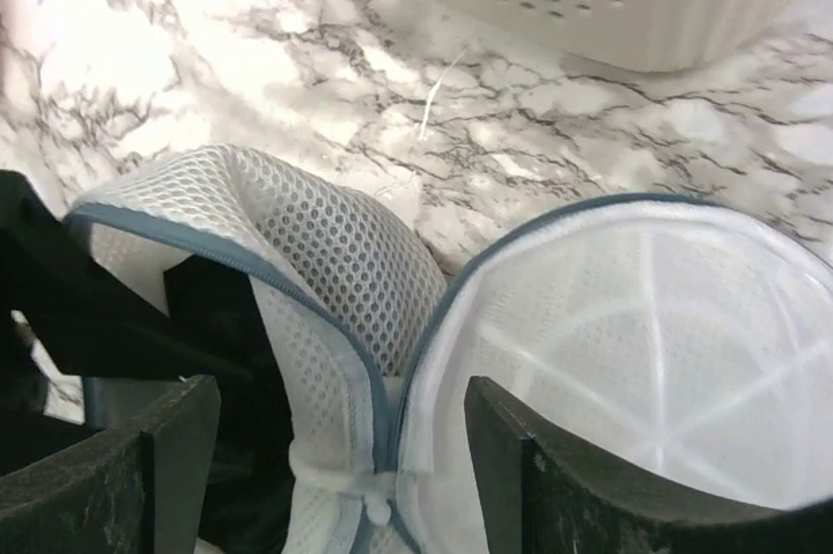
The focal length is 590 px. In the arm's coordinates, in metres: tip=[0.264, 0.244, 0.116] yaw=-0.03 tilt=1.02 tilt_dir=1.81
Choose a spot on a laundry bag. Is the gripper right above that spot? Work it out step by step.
Laundry bag: at (678, 334)
Where the gripper would land: (379, 383)
Gap right in the image ≈ 0.086 m
Gap up in the image ≈ 0.016 m
Image right, in the arm's axes = (cos(yaw), sin(yaw)) = (cos(-0.03), sin(-0.03)) = (1.000, -0.030)
Image up, in the arm's axes = (-sin(yaw), cos(yaw)) = (0.030, 1.000)
Move = gap right * image right + gap up * image up = 0.086 * (1.000, -0.030) + 0.016 * (0.030, 1.000) = (0.086, 0.013) m
New position = tip + move = (0.264, 0.244) + (0.086, 0.013) = (0.350, 0.257) m
Distance to move = sqrt(0.086^2 + 0.013^2) = 0.087 m
Lined up (within 0.02 m)? 0.087 >= 0.02, so no
